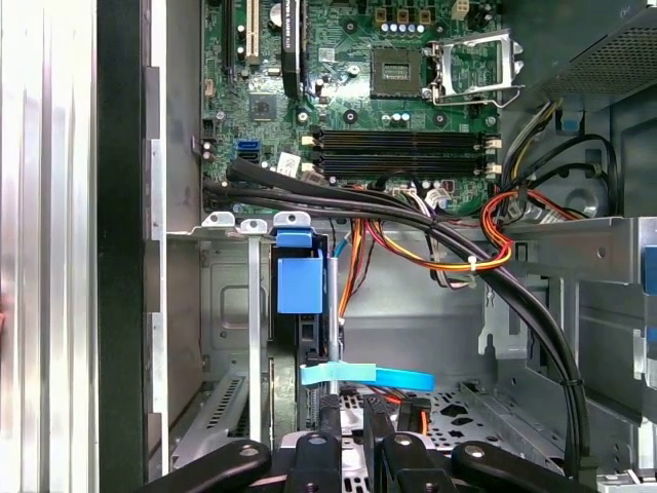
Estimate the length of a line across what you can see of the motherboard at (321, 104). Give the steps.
Real size ≈ 24.1 cm
Edges: (203, 102), (495, 107)
Apparent size = sqrt((495 - 203)^2 + (107 - 102)^2) = 292 px
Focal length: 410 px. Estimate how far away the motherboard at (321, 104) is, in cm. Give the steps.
Depth = focal length * real size / apparent size = 410 * 24.1 / 292 = 33.8 cm
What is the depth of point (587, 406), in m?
0.233
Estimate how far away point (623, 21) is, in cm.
21.6
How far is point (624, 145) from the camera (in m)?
0.339
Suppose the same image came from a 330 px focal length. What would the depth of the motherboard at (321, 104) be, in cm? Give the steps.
Depth = focal length * real size / apparent size = 330 * 24.1 / 292 = 27.2 cm
